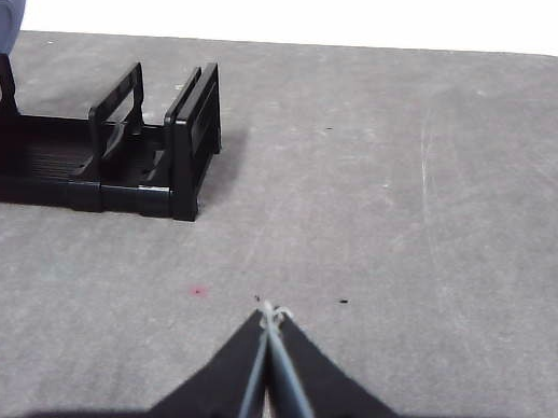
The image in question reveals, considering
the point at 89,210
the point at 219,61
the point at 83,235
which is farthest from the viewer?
the point at 219,61

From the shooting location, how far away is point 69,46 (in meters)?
0.66

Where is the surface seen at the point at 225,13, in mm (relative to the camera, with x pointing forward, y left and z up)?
(697, 75, 275)

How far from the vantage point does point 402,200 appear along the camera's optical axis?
38.4 centimetres

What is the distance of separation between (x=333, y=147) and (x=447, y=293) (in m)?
0.20

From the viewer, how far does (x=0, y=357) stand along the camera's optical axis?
24.6cm

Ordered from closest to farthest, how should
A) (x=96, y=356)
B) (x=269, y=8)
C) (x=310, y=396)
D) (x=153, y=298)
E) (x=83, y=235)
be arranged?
(x=310, y=396)
(x=96, y=356)
(x=153, y=298)
(x=83, y=235)
(x=269, y=8)

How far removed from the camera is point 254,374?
9.5 cm

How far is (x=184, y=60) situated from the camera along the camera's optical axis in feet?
2.09

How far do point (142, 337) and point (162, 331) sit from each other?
1.1 centimetres

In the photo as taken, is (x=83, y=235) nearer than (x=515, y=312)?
No

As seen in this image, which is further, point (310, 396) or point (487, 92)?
point (487, 92)

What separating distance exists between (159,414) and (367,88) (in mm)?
562

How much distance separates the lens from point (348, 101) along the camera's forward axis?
0.55 meters

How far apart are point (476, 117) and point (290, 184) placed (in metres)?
0.25

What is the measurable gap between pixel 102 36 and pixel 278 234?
0.52 meters

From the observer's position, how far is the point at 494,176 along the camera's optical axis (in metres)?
0.42

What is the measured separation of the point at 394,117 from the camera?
51.5cm

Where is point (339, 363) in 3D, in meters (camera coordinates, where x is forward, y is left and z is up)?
(0.253, -0.032, -0.082)

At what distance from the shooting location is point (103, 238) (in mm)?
331

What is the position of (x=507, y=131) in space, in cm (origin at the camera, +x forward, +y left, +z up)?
(49.6, -23.0, 7.7)

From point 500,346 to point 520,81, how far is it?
46.1 centimetres

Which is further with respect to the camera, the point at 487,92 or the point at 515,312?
the point at 487,92
